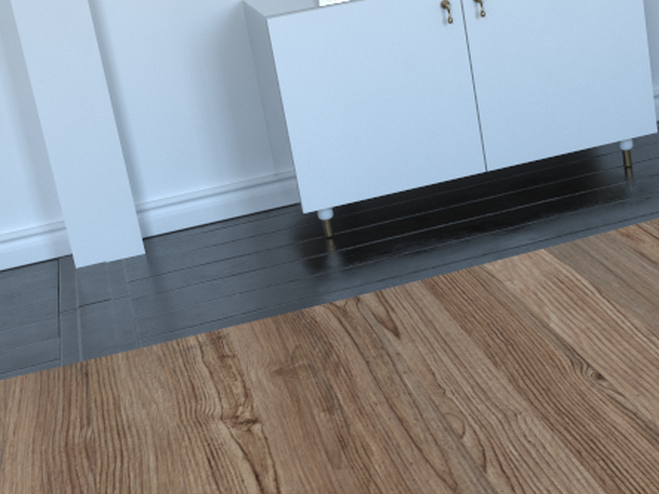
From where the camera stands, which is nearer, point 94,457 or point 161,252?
point 94,457

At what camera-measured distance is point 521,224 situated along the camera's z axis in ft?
13.0

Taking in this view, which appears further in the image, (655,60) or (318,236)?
(655,60)

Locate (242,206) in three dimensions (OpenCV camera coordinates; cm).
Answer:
(-30, -14, 457)

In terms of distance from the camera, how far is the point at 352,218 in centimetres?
433

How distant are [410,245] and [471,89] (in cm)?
53

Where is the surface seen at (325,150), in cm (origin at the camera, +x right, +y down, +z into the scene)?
(-1, -30, 402)

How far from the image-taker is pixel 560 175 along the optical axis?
14.3ft

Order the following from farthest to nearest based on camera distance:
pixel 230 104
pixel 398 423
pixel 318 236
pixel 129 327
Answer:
pixel 230 104, pixel 318 236, pixel 129 327, pixel 398 423

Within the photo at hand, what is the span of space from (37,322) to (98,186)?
0.56m

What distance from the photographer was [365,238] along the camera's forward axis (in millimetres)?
4111

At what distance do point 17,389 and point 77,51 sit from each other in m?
2.78

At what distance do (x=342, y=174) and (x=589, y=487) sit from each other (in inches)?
118

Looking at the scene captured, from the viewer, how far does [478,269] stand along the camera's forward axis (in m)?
1.61

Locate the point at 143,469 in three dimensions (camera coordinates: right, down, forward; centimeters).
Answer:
(-17, 21, 126)

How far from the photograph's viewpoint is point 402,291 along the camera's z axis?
62.5 inches

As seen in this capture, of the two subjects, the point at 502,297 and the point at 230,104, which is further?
the point at 230,104

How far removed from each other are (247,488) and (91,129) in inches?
124

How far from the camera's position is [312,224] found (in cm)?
434

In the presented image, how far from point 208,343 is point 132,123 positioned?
9.82 ft

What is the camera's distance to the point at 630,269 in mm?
1512

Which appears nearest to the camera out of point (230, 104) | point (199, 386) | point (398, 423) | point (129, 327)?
point (398, 423)

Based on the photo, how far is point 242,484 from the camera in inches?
47.2
